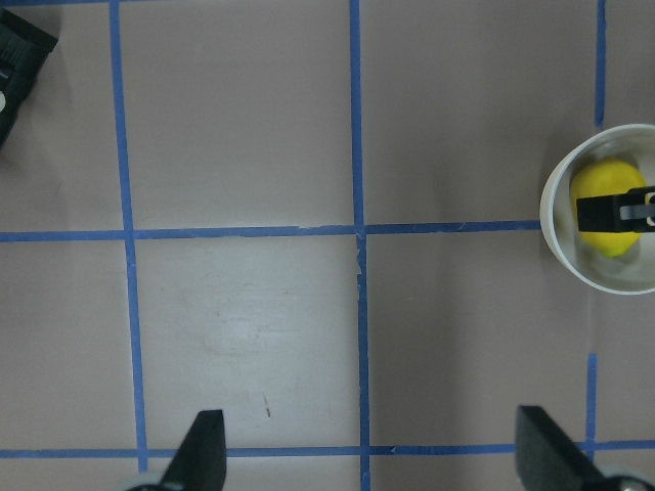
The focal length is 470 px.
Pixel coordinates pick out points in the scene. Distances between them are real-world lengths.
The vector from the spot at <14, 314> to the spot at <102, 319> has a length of 9.5 cm.
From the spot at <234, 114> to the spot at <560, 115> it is 33.0 cm.
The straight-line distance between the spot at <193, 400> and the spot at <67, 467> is 16.3 cm.
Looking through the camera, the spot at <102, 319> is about 50.3 cm away.
